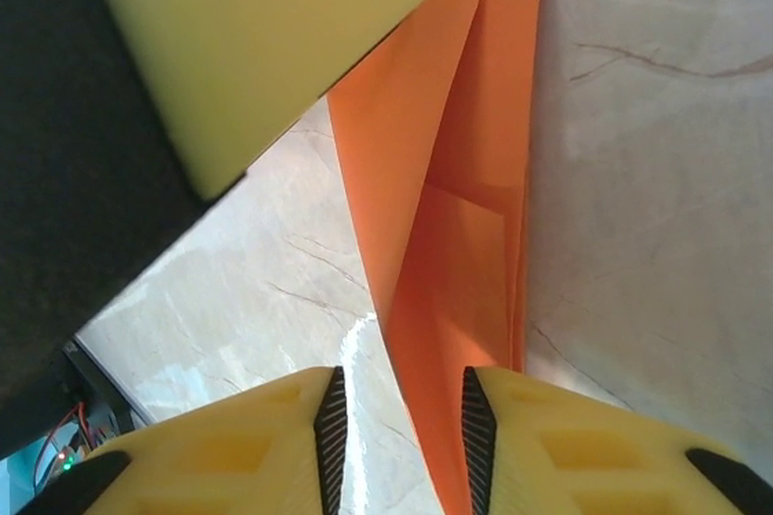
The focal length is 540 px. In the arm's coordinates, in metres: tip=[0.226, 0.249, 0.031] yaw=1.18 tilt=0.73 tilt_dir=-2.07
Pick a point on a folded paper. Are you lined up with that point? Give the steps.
Folded paper: pixel (457, 175)
Going straight down, the gripper lands at: (474, 335)
Offset right in the picture ≈ -0.006 m
Offset up in the picture ≈ 0.032 m
Picture right, in the arm's axes = (cos(yaw), sin(yaw)) = (cos(1.18), sin(1.18)) = (0.381, 0.925)
Picture up, in the arm's axes = (-sin(yaw), cos(yaw)) = (-0.925, 0.381)
Move = offset right * picture right + offset up * picture up = -0.006 * (0.381, 0.925) + 0.032 * (-0.925, 0.381) = (-0.032, 0.007) m
Target = tip + move = (0.226, 0.249) + (-0.032, 0.007) = (0.194, 0.256) m
Length of the move = sqrt((-0.032)^2 + 0.007^2) = 0.033 m
Lined up (within 0.02 m)? 0.033 >= 0.02, so no
